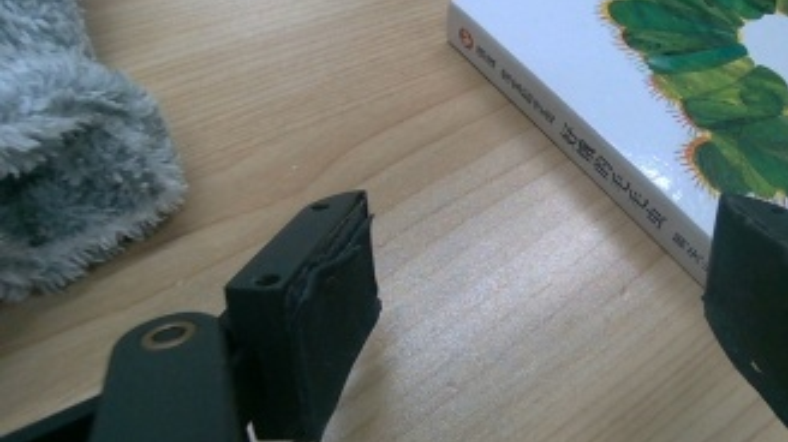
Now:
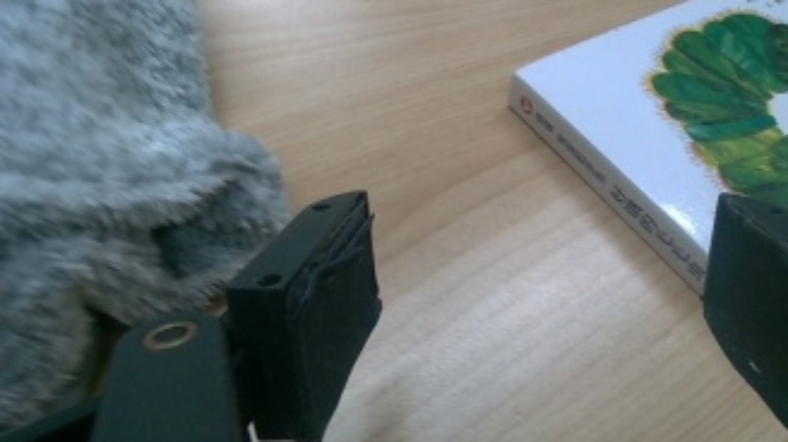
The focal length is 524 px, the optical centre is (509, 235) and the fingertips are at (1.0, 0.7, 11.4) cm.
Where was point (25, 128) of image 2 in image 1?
out of view
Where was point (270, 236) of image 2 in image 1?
[156, 194]
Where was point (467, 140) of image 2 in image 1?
[399, 80]
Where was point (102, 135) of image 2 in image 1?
out of view
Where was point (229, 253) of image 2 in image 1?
[103, 213]
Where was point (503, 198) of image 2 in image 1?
[440, 143]
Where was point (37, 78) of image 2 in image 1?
out of view
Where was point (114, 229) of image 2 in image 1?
out of view
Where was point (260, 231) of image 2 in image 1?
[140, 187]
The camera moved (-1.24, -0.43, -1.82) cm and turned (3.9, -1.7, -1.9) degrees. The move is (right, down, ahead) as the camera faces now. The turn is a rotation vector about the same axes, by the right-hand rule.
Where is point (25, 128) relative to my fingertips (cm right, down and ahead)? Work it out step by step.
In image 1: out of view, so can't triangulate
Estimated depth ≈ 11.4 cm
Right of the camera ≈ -10.7 cm
Down from the camera ≈ -2.4 cm
Offset = (right, down, depth) − fingertips = (-10.7, -2.4, 11.4) − (1.0, 0.7, 11.4) = (-11.7, -3.1, 0.0) cm
Between the fingers? no
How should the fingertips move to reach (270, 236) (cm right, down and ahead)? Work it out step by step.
In image 1: (156, 194)
Lens distortion: small
Corrected for the turn = (156, 194) rotated by (-3.9, 1.7, 1.9) degrees = (180, 219)
Disparity in x = 180 − 270 = -90 px
Pixels from centre = 180 − 509 = -329 px
Depth = (focal length × move right − pixels from centre × move ahead) / disparity = (524 × (-1.24) − (-329) × (-1.82)) / (-90) = (-649.76 − 598.78) / (-90) = -1248.54 / (-90) = 13.9 cm
Right of the camera = (x − centre x) × depth / focal length = (270 − 509) × 13.9 / 524 = -6.3 cm
Down from the camera = (y − centre y) × depth / focal length = (236 − 235) × 13.9 / 524 = 0.0 cm
Offset = (right, down, depth) − fingertips = (-6.3, 0.0, 13.9) − (1.0, 0.7, 11.4) = (-7.3, -0.7, 2.5) cm
Between the fingers? no
